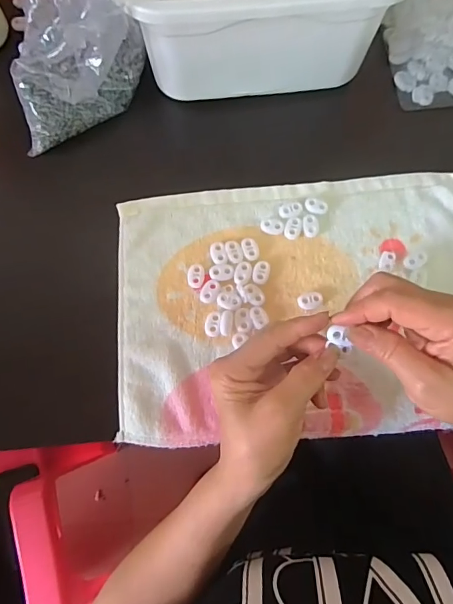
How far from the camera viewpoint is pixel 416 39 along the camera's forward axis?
0.463 metres

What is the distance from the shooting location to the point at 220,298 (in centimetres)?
38.6

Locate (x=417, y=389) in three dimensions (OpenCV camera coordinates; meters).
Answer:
(0.119, 0.055, 0.271)

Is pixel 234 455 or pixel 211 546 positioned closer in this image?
pixel 234 455

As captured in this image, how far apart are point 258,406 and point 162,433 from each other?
11.5 cm

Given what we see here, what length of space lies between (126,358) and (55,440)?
0.733ft

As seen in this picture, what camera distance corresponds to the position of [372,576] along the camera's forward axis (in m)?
0.295

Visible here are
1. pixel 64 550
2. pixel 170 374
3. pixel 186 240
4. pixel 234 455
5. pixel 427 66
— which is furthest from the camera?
pixel 64 550

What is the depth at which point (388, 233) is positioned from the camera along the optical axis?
16.18 inches

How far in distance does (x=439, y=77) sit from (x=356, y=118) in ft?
0.290

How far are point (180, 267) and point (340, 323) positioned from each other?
16.5cm

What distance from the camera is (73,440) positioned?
0.537 metres

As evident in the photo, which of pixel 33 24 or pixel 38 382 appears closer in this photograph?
pixel 33 24

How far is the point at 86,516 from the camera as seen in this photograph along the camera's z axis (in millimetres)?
1036

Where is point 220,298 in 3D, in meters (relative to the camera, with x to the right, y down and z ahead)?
(-0.006, -0.003, 0.385)

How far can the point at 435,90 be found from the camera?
1.484ft

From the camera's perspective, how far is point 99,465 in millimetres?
1053

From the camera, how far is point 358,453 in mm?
501

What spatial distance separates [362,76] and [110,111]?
0.263 m

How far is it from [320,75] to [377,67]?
0.077m

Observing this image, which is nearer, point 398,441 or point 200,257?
point 200,257

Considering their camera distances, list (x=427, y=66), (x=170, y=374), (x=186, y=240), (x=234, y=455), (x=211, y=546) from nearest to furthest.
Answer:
(x=234, y=455)
(x=211, y=546)
(x=170, y=374)
(x=186, y=240)
(x=427, y=66)

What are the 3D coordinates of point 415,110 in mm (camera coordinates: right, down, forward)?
(193, -196, 452)
